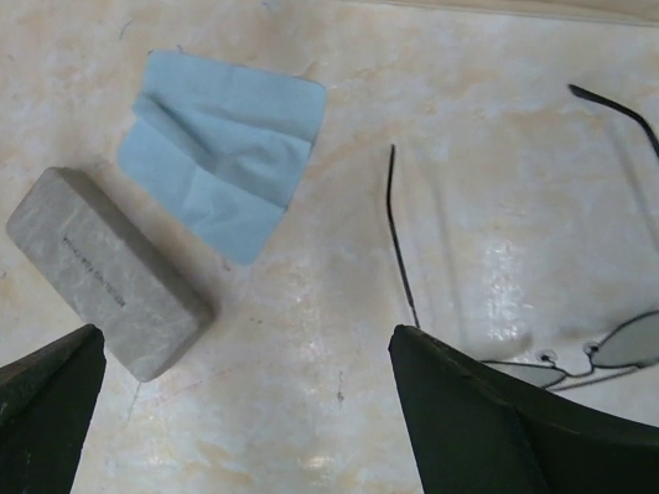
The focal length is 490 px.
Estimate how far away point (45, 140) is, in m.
0.379
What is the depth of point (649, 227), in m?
0.275
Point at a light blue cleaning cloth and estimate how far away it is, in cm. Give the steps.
Location: (219, 140)
Opposite edges: (190, 228), (242, 67)
Size in the image = sqrt((242 - 190)**2 + (228 - 67)**2) = 169 px
Real size ~ 11.8 cm
Depth = focal length * real size / size in the image = 490 * 11.8 / 169 = 34.2 cm
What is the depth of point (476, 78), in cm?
29.4
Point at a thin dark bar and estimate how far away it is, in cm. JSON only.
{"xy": [404, 276], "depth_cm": 31.3}
